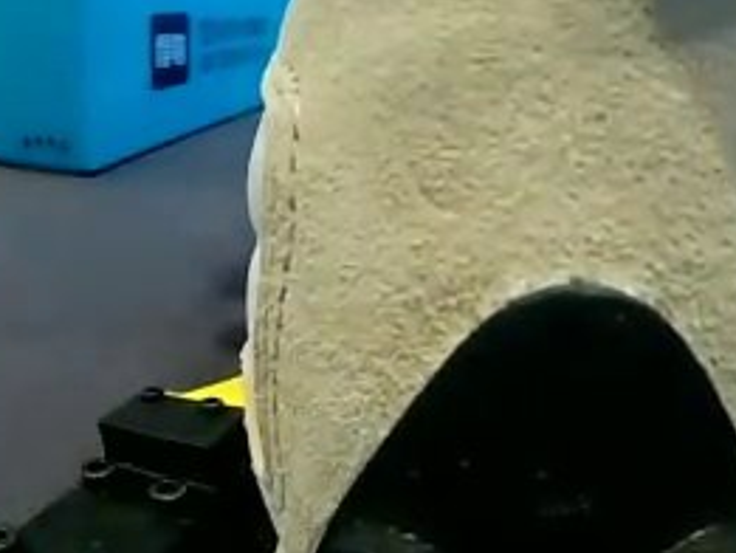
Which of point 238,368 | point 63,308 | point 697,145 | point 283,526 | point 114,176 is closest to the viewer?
point 697,145

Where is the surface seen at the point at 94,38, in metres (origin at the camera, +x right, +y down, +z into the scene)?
(-0.186, -0.136, 0.337)

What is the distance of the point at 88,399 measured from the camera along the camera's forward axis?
161mm

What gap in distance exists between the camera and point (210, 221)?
0.295m

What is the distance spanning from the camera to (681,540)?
0.054m

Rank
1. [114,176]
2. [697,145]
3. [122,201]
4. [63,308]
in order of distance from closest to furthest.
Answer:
[697,145]
[63,308]
[122,201]
[114,176]

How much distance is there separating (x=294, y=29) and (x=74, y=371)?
5.82 inches

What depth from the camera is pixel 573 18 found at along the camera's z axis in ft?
0.174

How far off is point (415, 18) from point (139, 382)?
0.482 feet

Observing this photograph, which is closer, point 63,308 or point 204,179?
point 63,308

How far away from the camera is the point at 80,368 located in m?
0.174

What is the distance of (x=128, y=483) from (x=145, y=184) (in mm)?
294

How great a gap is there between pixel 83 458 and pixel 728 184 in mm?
152

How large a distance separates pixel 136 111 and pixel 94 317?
0.798 ft

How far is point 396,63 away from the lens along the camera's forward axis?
60mm

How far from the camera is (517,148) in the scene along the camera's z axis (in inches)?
2.23

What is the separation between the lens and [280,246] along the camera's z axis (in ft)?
0.225

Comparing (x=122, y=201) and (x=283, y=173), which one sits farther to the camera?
(x=122, y=201)

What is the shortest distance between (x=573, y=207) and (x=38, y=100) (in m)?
0.401

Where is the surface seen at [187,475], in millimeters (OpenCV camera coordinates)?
(-30, 32, 88)

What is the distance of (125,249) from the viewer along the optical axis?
0.855 feet

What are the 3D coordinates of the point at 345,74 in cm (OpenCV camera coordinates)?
(-0.3, -2.2, 6.3)

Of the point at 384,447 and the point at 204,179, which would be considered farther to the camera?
the point at 204,179
